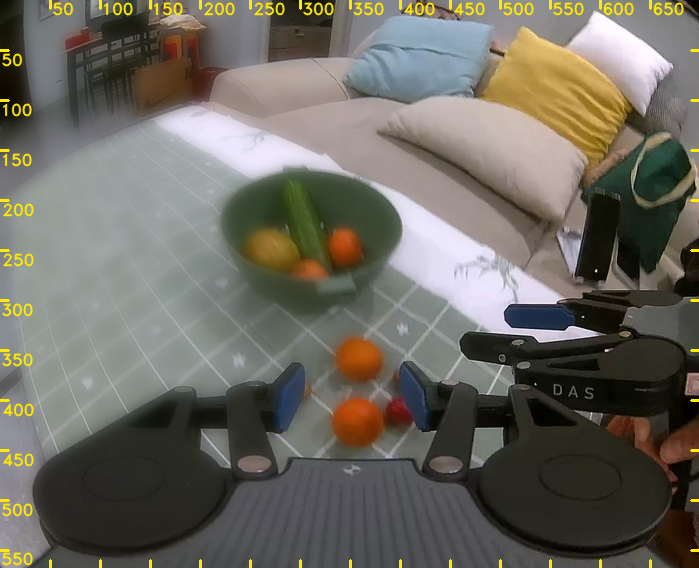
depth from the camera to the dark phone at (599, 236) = 41.5 cm
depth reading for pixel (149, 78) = 158.7 cm
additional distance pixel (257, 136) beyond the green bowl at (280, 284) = 35.5 cm
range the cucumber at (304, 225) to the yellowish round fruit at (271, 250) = 6.0 cm
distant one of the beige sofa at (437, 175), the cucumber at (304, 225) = the beige sofa
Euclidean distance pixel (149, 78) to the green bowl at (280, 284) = 240.4 cm
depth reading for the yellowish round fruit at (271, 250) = 32.6 cm
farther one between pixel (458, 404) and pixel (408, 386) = pixel (408, 386)
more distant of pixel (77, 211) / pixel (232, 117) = pixel (232, 117)
